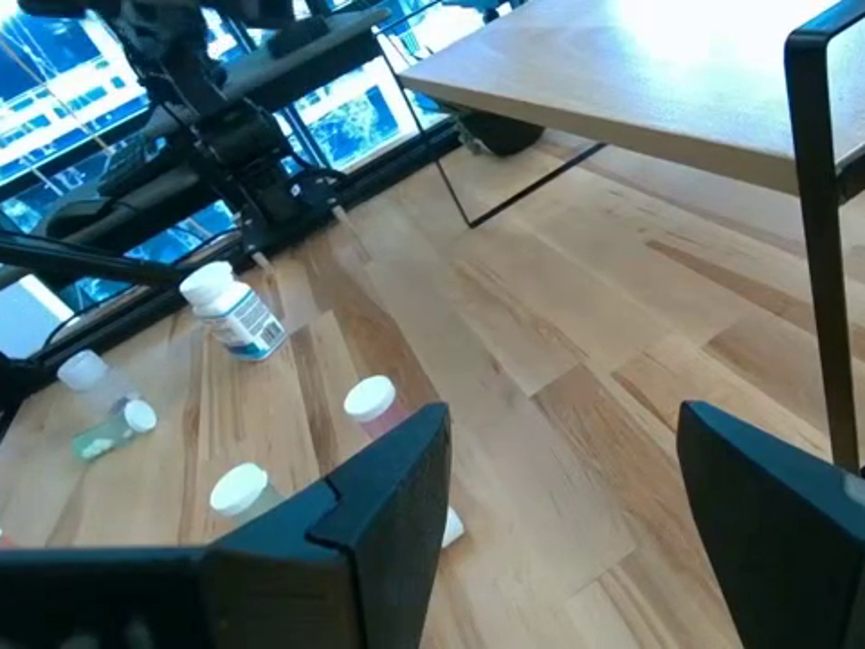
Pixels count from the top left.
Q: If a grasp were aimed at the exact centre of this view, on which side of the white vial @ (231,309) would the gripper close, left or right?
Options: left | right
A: right
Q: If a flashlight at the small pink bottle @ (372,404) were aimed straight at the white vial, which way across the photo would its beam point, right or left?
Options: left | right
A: left
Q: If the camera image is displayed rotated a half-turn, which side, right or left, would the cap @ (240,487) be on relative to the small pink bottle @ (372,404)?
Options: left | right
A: right
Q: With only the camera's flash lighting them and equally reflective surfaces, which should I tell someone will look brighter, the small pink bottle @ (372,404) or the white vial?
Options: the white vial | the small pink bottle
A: the small pink bottle
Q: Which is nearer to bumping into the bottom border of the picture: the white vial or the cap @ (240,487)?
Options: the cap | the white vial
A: the cap
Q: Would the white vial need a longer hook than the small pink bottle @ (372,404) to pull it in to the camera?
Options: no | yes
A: yes
